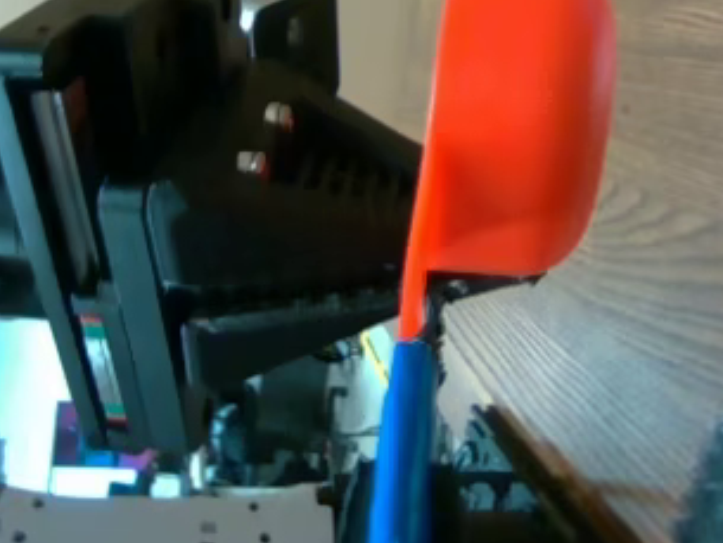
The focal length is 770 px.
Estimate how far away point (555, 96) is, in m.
0.124
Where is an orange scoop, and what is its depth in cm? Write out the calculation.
Position in the image: (527, 65)
Edges: (424, 138), (600, 164)
Size in the image = √((600 - 424)² + (164 - 138)²) = 178 px
Real size ≈ 3.0 cm
Distance = focal length · real size / size in the image = 770 · 3.0 / 178 = 13.0 cm
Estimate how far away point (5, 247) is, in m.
0.155
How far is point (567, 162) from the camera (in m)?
0.126
